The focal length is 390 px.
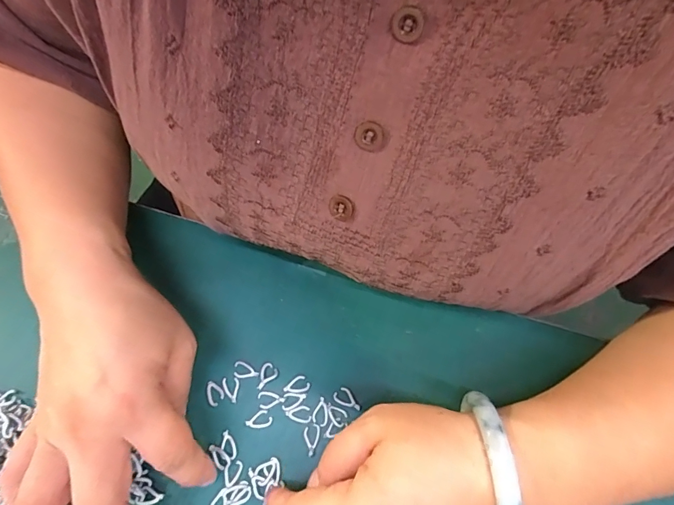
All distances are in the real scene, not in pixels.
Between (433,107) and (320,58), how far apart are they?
0.051 metres

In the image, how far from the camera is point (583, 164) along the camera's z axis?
151 millimetres

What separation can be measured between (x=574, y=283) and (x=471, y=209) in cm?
8.1

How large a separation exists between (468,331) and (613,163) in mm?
141

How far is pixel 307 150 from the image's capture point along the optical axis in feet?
0.599

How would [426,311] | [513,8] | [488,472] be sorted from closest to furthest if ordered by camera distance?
[513,8] → [488,472] → [426,311]

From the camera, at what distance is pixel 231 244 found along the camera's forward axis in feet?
0.940

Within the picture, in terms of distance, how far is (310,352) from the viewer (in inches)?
10.09

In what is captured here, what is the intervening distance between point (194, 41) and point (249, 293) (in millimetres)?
159

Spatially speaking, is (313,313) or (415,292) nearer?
(415,292)

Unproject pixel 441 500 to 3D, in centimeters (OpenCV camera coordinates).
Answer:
(4.4, 10.5, 16.5)

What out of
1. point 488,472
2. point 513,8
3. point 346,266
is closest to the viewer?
point 513,8

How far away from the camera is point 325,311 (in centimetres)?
26.6

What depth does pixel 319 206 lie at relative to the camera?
19.5 cm

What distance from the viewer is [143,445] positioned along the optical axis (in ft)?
0.601

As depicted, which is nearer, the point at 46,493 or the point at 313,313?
the point at 46,493

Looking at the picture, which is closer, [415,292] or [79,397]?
[79,397]

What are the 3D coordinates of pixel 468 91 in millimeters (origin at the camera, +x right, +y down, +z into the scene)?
(52, -64, 155)

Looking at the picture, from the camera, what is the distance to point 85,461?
174 millimetres

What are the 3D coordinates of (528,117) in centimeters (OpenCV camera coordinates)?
(7.4, -5.2, 15.0)

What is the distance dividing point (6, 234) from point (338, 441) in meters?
0.287

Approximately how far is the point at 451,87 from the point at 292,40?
6.8 centimetres

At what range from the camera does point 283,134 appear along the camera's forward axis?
0.179 meters
